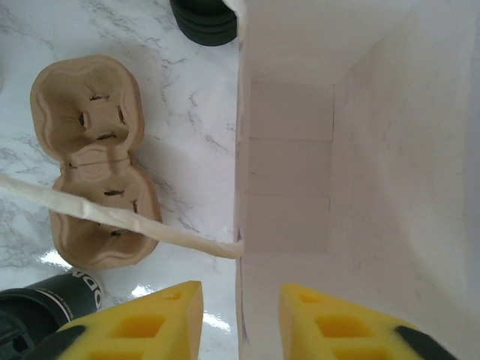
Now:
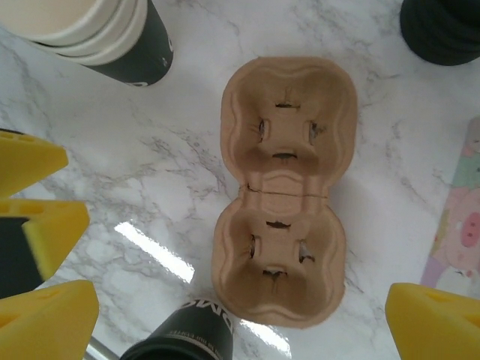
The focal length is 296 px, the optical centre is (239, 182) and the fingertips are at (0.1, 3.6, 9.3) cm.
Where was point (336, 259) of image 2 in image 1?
[144, 204]
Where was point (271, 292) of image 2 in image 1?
[111, 244]
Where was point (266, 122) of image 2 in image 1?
[85, 114]
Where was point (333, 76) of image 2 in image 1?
[111, 67]
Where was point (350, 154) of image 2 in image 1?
[137, 123]
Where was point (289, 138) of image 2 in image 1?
[105, 122]
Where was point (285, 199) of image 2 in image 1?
[97, 167]
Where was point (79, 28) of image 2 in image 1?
out of view
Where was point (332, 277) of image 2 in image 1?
[145, 218]
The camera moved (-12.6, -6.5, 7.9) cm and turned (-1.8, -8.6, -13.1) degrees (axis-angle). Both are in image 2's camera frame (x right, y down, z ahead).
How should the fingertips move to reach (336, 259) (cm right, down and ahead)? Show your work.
In image 1: (144, 204)
Lens distortion: small
Without the rotation = (144, 204) rotated by (1.8, 8.6, 13.1) degrees = (189, 178)
Parallax in x = 189 - 336 = -147 px
Pixels from centre = 189 - 239 = -50 px
Depth = (focal length * move right - pixels from centre * move ahead) / parallax = (296 * (-12.6) - (-50) * 7.9) / (-147) = (-3729.6 - (-395)) / (-147) = -3334.6 / (-147) = 22.7 cm
Right of the camera = (x - centre x) * depth / focal length = (336 - 239) * 22.7 / 296 = 7.4 cm
Down from the camera = (y - centre y) * depth / focal length = (259 - 182) * 22.7 / 296 = 5.9 cm
From the fingertips = (right, down, depth) - fingertips = (7.4, 5.9, 22.7) - (0.1, 3.6, 9.3) = (7.3, 2.3, 13.4) cm
Would closing now pinch that exact spot? no
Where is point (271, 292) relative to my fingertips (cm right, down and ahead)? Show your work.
In image 1: (111, 244)
Lens distortion: small
Without the rotation = (111, 244) rotated by (1.8, 8.6, 13.1) degrees = (152, 207)
Parallax in x = 152 - 271 = -119 px
Pixels from centre = 152 - 239 = -87 px
Depth = (focal length * move right - pixels from centre * move ahead) / parallax = (296 * (-12.6) - (-87) * 7.9) / (-119) = (-3729.6 - (-687.3)) / (-119) = -3042.3 / (-119) = 25.6 cm
Right of the camera = (x - centre x) * depth / focal length = (271 - 239) * 25.6 / 296 = 2.8 cm
Down from the camera = (y - centre y) * depth / focal length = (292 - 182) * 25.6 / 296 = 9.5 cm
From the fingertips = (right, down, depth) - fingertips = (2.8, 9.5, 25.6) - (0.1, 3.6, 9.3) = (2.7, 5.9, 16.3) cm
Would closing now pinch that exact spot? no
